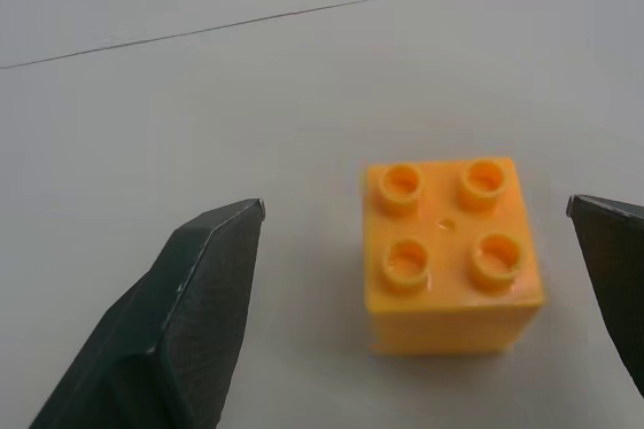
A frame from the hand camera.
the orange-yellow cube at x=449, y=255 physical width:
3.1 cm
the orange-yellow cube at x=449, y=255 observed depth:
8.4 cm
